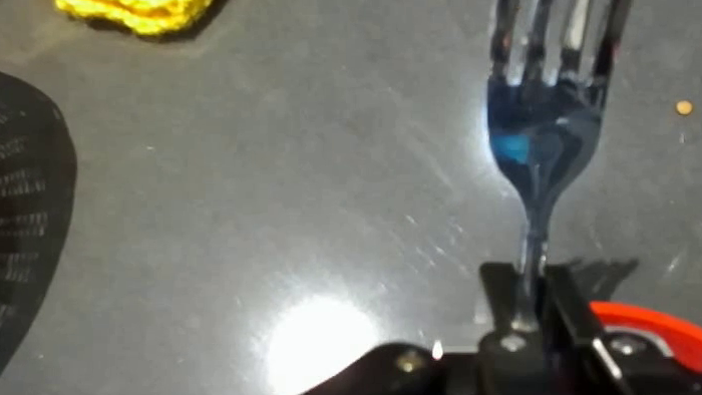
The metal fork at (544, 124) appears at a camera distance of 14.8 centimeters.
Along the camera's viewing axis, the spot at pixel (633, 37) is 28.9 centimeters out.
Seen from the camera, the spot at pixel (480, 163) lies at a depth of 27.8 centimeters.
